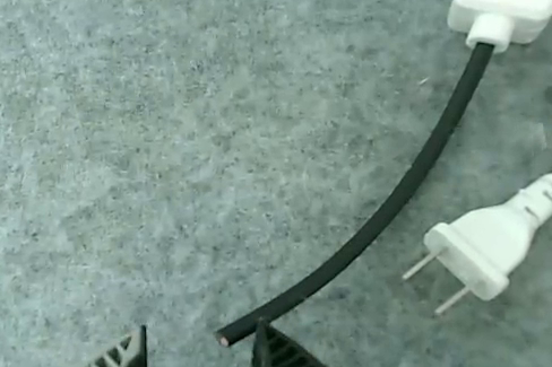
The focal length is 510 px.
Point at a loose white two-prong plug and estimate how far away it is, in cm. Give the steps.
Location: (485, 243)
Edge pixels: (477, 209), (508, 279)
Size in pixels = sqrt((508 - 477)^2 + (279 - 209)^2) = 77 px
Real size: about 2.1 cm
Depth = focal length * real size / size in pixels = 510 * 2.1 / 77 = 13.9 cm
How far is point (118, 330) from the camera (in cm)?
16.3
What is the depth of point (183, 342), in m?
0.158
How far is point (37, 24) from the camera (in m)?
0.201
